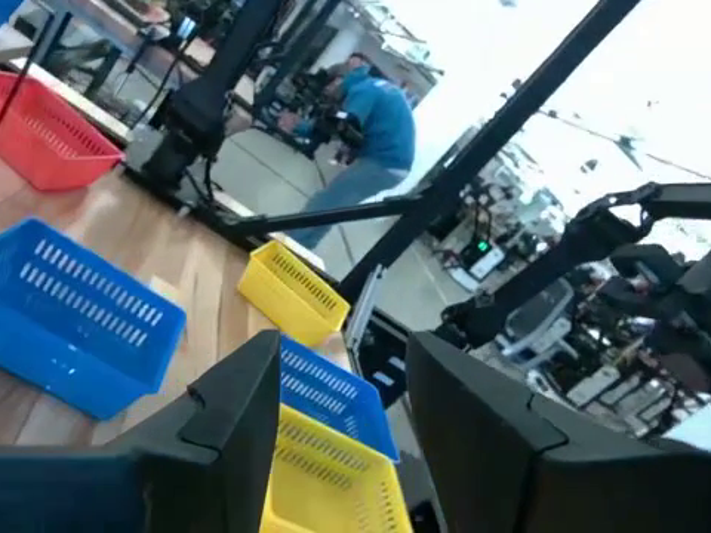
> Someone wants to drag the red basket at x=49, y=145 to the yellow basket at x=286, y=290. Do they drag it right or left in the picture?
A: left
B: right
B: right
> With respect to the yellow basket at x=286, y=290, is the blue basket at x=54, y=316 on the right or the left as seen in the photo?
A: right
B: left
B: left
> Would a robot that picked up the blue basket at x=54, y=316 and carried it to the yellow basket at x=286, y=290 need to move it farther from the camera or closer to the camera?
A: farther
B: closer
A: farther
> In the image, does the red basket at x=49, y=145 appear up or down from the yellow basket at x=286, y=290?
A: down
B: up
B: up
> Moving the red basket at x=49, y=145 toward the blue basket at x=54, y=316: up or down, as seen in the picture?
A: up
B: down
B: down
